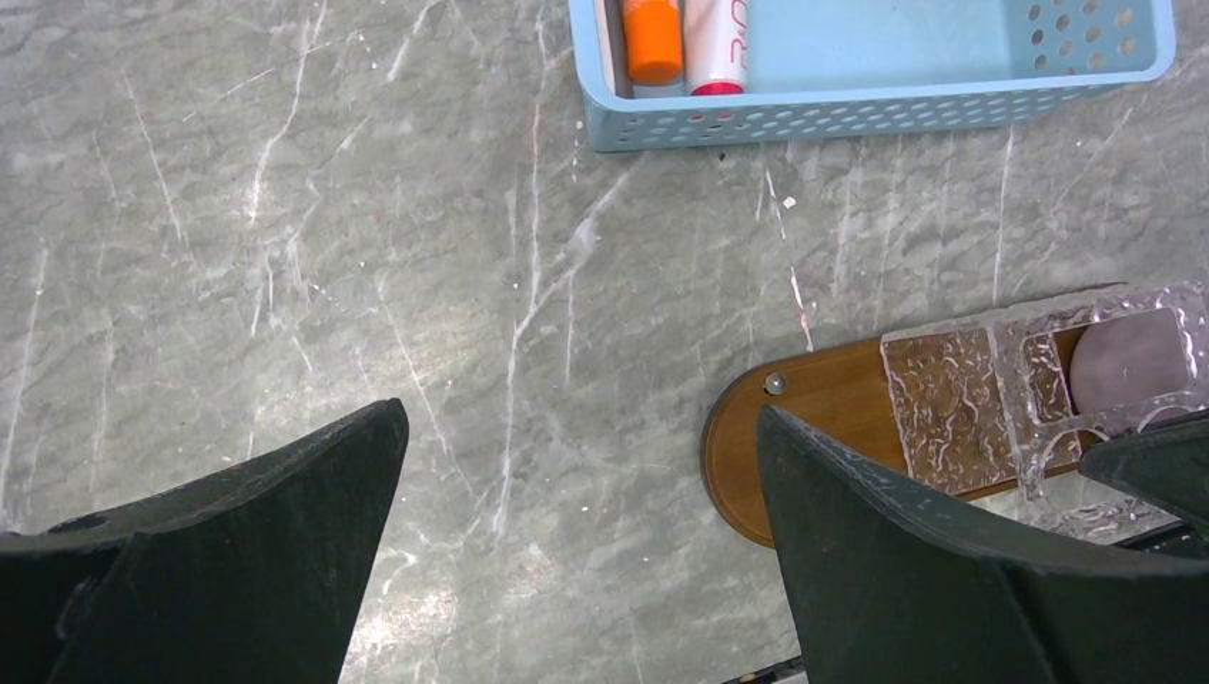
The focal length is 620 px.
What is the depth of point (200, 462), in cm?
30.5
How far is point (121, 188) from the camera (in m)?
0.302
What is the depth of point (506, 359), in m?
0.329
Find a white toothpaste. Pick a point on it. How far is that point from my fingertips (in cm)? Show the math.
Where the fingertips would meet: pixel (577, 418), depth ≈ 14.9 cm
White toothpaste: pixel (717, 36), depth ≈ 31.5 cm
Ahead = object depth − fingertip depth = 31.5 − 14.9 = 16.6 cm
Right of the fingertips ≈ 6.5 cm
Down from the fingertips ≈ -17.7 cm
Straight-line distance = √(ahead² + right² + down²) = √(16.6² + 6.5² + (-17.7)²) = 25.1 cm
